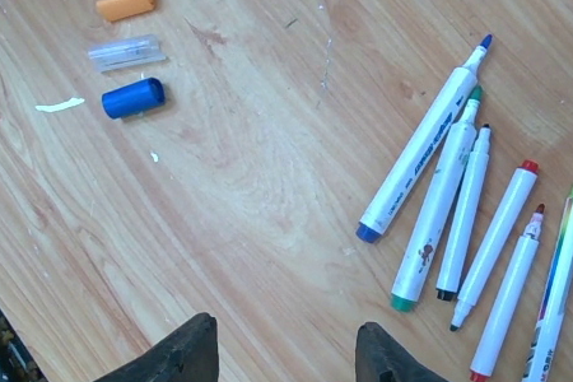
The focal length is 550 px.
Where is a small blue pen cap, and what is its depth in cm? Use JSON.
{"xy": [138, 97], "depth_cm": 29.3}
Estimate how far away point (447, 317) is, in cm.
26.5
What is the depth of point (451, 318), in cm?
26.4
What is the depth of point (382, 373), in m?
0.102
